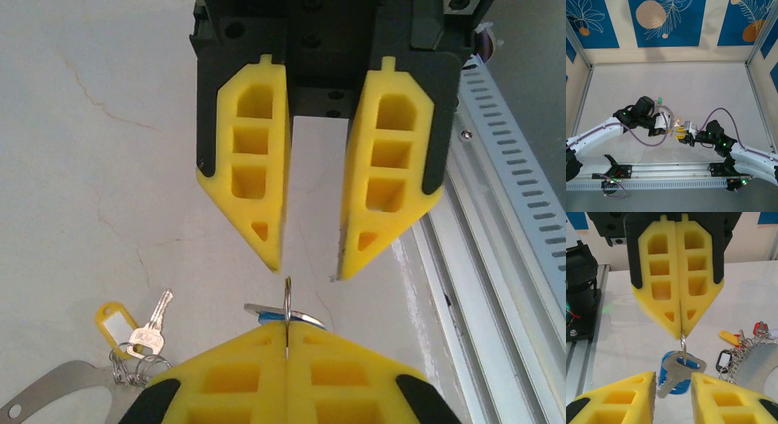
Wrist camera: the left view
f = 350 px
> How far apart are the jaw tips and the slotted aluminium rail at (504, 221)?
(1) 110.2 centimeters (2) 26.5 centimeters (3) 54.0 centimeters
(2)
